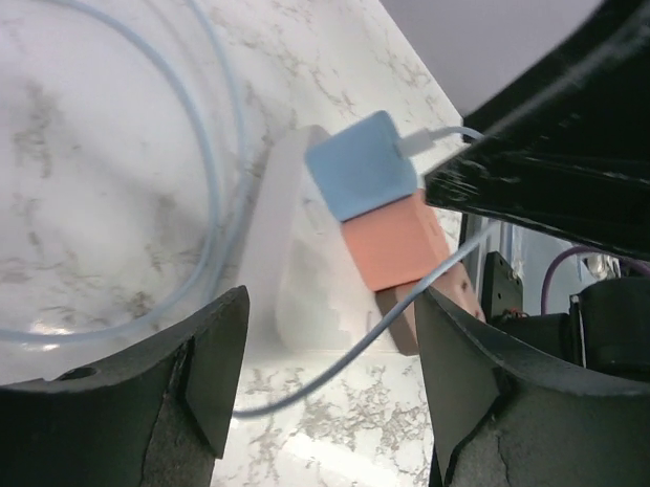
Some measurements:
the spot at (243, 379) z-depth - 198 mm.
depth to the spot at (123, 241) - 173 mm.
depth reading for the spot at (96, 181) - 171 mm.
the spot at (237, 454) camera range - 187 mm.
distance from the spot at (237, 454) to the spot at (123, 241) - 108 mm.
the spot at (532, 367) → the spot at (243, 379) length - 151 mm.
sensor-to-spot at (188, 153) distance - 205 mm.
